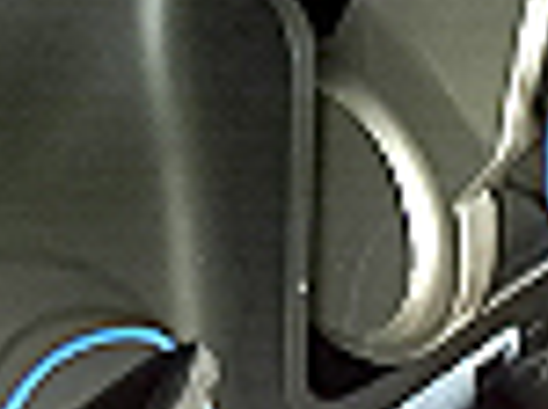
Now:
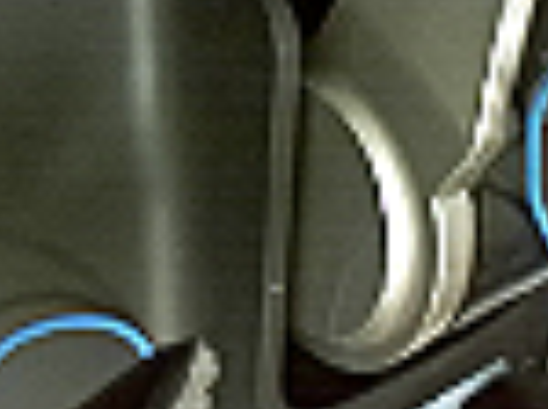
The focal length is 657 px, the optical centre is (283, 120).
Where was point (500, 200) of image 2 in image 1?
[520, 196]
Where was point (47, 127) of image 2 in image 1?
[66, 147]
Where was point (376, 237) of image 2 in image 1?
[399, 237]
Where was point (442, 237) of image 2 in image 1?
[464, 235]
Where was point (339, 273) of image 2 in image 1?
[363, 273]
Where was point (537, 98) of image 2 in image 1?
out of view
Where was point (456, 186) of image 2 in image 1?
[478, 188]
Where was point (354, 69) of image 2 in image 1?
[373, 76]
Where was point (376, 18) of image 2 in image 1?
[392, 22]
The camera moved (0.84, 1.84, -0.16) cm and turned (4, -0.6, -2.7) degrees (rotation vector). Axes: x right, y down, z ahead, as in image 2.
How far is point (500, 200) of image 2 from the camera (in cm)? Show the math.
Match in image 1: (520, 196)
Lens distortion: small
With the camera's turn undone = (520, 196) rotated by (-4, 0.6, 2.7) degrees = (526, 255)
Shift in y = 255 - 200 = 55 px
Pixels from centre = 255 - 120 = 135 px
Depth = (focal length * move down - pixels from centre * move ahead) / shift = (657 * 1.84 - 135 * (-0.16)) / 55 = (1208.88 - (-21.6)) / 55 = 1230.48 / 55 = 22.4 cm
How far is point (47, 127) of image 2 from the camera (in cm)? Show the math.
Match in image 1: (66, 147)
Lens distortion: small
With the camera's turn undone = (66, 147) rotated by (-4, 0.6, 2.7) degrees = (70, 183)
Shift in y = 183 - 127 = 56 px
Pixels from centre = 183 - 120 = 63 px
Depth = (focal length * move down - pixels from centre * move ahead) / shift = (657 * 1.84 - 63 * (-0.16)) / 56 = (1208.88 - (-10.08)) / 56 = 1218.96 / 56 = 21.8 cm
